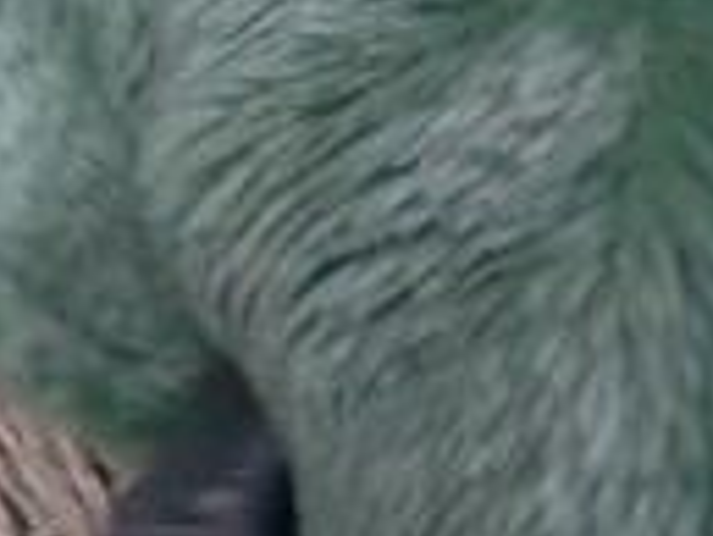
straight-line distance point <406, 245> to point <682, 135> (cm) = 1.8
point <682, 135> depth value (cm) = 6.9
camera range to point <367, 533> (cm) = 7.2
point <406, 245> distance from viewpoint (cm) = 7.2
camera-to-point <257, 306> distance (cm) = 7.7
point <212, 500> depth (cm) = 7.4
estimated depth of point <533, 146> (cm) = 7.0
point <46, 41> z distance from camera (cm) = 8.8
